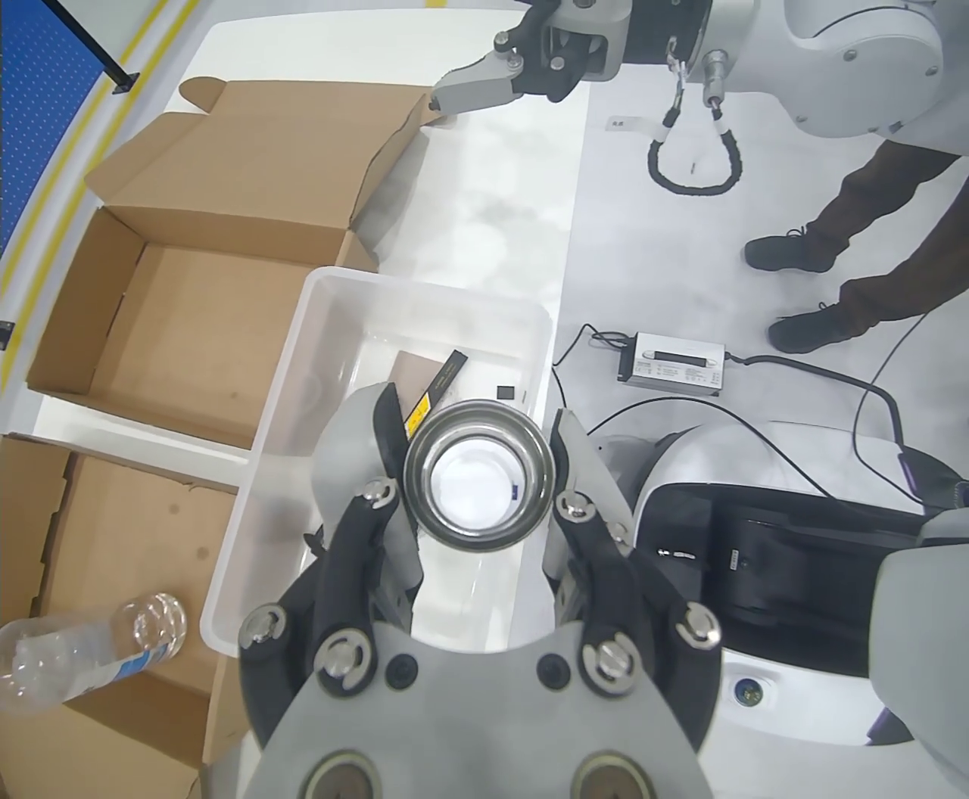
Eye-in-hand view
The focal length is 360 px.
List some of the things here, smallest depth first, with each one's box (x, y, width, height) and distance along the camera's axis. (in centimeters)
translucent plastic bin: [201, 267, 351, 389], 34.5 cm
black yellow narrow box: [405, 350, 62, 89], 35.5 cm
brown cardboard piece: [388, 351, 55, 67], 36.5 cm
cardboard box: [27, 77, 407, 371], 40.5 cm
black shoe: [767, 303, 86, 51], 95.1 cm
white power adapter: [617, 332, 108, 64], 98.1 cm
black shoe: [743, 229, 91, 44], 99.6 cm

